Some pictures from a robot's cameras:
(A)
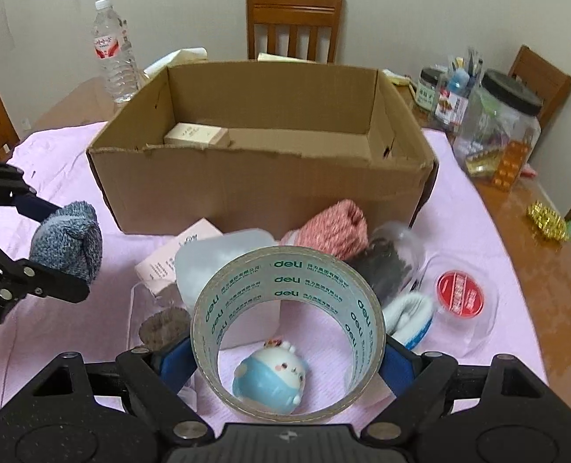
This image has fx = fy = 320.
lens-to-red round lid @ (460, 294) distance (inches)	9
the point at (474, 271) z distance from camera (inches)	10
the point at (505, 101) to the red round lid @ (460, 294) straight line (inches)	11
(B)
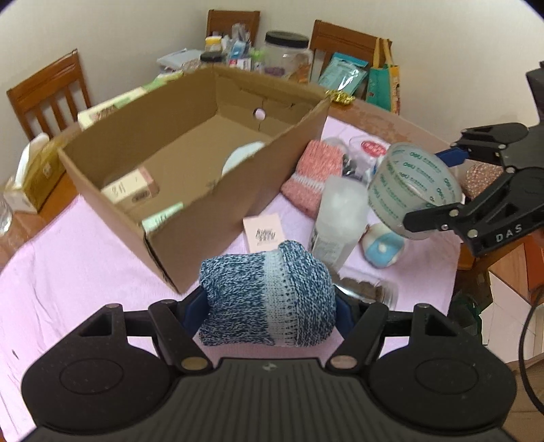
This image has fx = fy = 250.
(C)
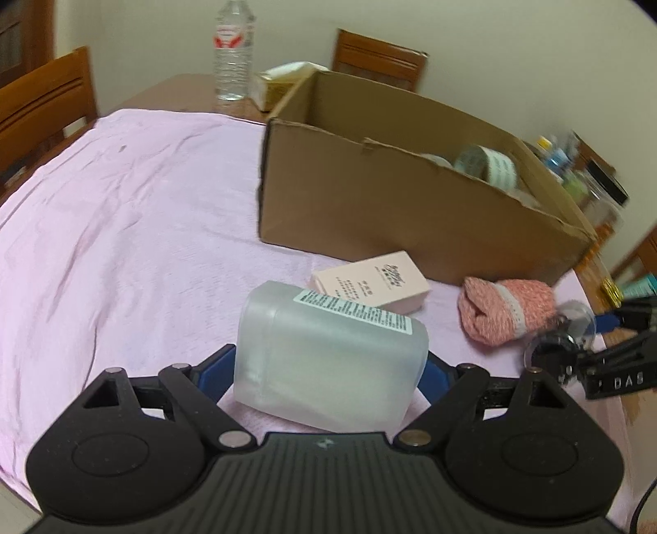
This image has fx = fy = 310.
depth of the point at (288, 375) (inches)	5
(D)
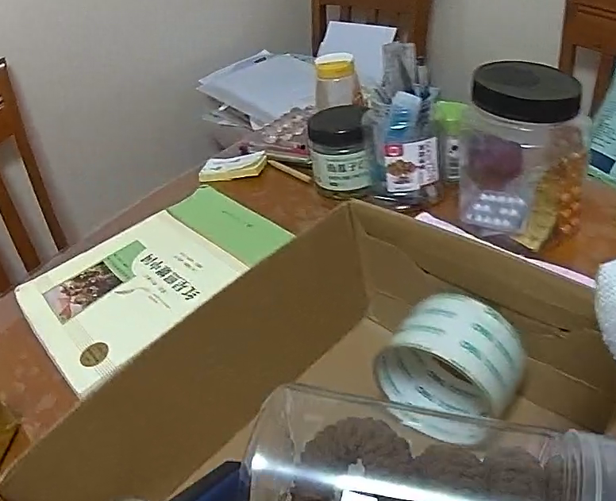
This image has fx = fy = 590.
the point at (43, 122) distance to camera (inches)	47
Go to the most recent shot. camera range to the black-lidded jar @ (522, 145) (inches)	17
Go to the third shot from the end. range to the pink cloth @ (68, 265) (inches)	10
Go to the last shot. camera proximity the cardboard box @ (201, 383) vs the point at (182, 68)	cardboard box @ (201, 383)
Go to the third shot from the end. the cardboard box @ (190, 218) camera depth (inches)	7
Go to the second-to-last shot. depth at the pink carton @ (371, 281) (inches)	8
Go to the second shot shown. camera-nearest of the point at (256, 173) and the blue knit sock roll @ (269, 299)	blue knit sock roll @ (269, 299)
